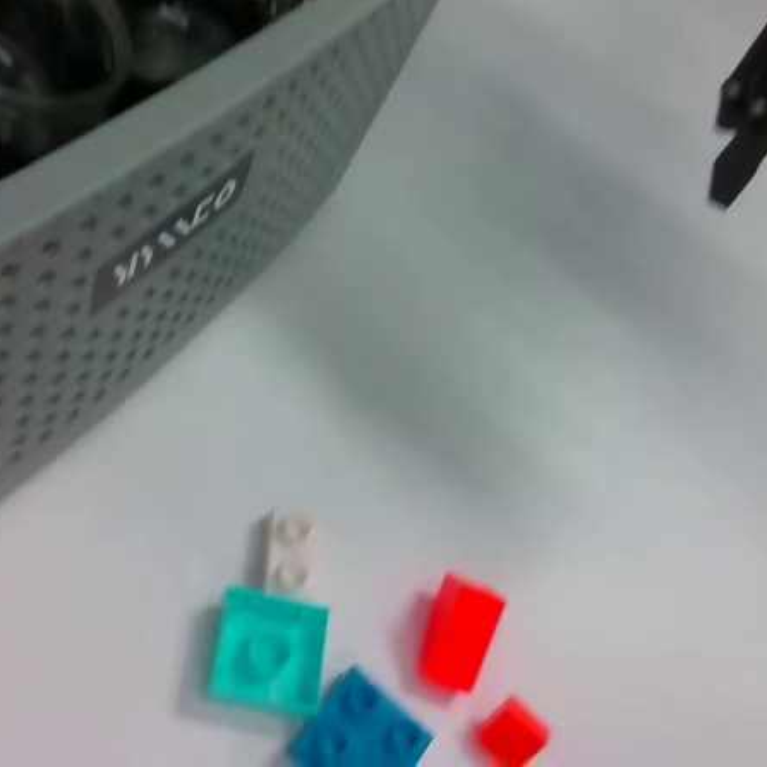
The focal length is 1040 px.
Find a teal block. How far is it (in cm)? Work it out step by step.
Position in the image: (268, 647)
Edge pixels: (261, 709), (279, 596)
Size in pixels = sqrt((279 - 261)**2 + (709 - 596)**2) = 114 px
Physical size ~ 3.3 cm
Depth = focal length * physical size / size in pixels = 1040 * 3.3 / 114 = 30.1 cm
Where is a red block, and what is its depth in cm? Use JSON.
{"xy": [464, 632], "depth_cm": 32.2}
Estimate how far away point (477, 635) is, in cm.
32.2
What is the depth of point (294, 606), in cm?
31.5
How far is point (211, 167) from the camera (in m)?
0.247
